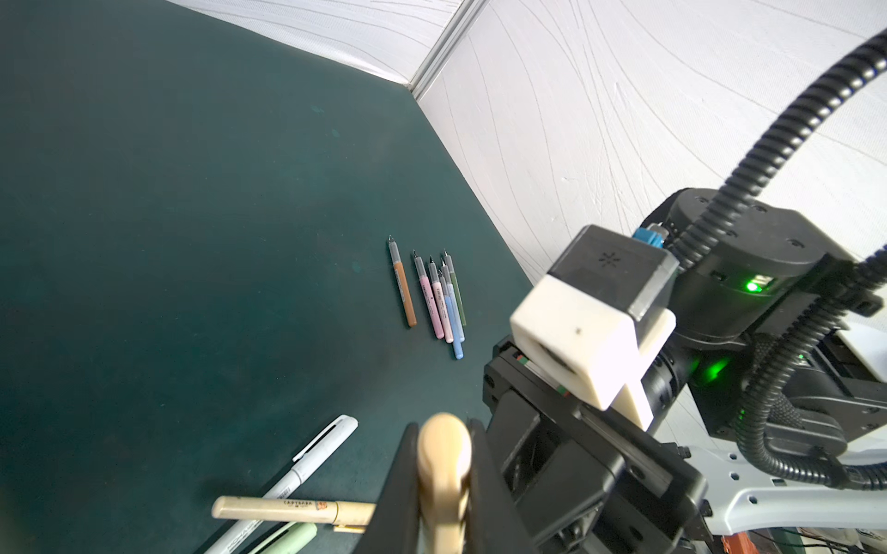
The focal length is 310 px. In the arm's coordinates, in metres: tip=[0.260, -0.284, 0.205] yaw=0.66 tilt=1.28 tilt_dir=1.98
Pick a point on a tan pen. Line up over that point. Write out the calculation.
Tan pen: pixel (343, 514)
Spot straight below the gripper: (435, 445)
Gap right in the picture ≈ 0.060 m, ignoring height (the point only appears left of the landing spot because of the viewpoint)
Gap up in the picture ≈ -0.001 m
Picture right, in the arm's axes = (cos(yaw), sin(yaw)) = (cos(0.66), sin(0.66)) = (0.790, 0.613)
Picture up, in the arm's axes = (-sin(yaw), cos(yaw)) = (-0.613, 0.790)
Move = gap right * picture right + gap up * picture up = 0.060 * (0.790, 0.613) + (-0.001) * (-0.613, 0.790) = (0.048, 0.036) m
Target = tip + move = (0.260, -0.284) + (0.048, 0.036) = (0.308, -0.248) m
Distance to move = sqrt(0.048^2 + 0.036^2) = 0.060 m
Lined up before moving (within 0.02 m)? 0.060 >= 0.02, so no
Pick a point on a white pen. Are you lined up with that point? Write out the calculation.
White pen: pixel (328, 441)
Spot straight below the gripper: (435, 445)
Gap right in the picture ≈ 0.041 m, ignoring height (the point only appears left of the landing spot because of the viewpoint)
Gap up in the picture ≈ 0.043 m
Picture right, in the arm's axes = (cos(yaw), sin(yaw)) = (cos(0.66), sin(0.66)) = (0.790, 0.613)
Picture up, in the arm's axes = (-sin(yaw), cos(yaw)) = (-0.613, 0.790)
Move = gap right * picture right + gap up * picture up = 0.041 * (0.790, 0.613) + 0.043 * (-0.613, 0.790) = (0.006, 0.059) m
Target = tip + move = (0.260, -0.284) + (0.006, 0.059) = (0.266, -0.225) m
Distance to move = sqrt(0.006^2 + 0.059^2) = 0.059 m
Lined up (within 0.02 m)? 0.059 >= 0.02, so no
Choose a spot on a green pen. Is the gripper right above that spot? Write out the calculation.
Green pen: pixel (448, 258)
Spot straight below the gripper: (435, 445)
Gap right in the picture ≈ 0.175 m
Gap up in the picture ≈ 0.302 m
Picture right, in the arm's axes = (cos(yaw), sin(yaw)) = (cos(0.66), sin(0.66)) = (0.790, 0.613)
Picture up, in the arm's axes = (-sin(yaw), cos(yaw)) = (-0.613, 0.790)
Move = gap right * picture right + gap up * picture up = 0.175 * (0.790, 0.613) + 0.302 * (-0.613, 0.790) = (-0.047, 0.346) m
Target = tip + move = (0.260, -0.284) + (-0.047, 0.346) = (0.213, 0.062) m
Distance to move = sqrt((-0.047)^2 + 0.346^2) = 0.349 m
Lined up (within 0.02 m)? 0.349 >= 0.02, so no
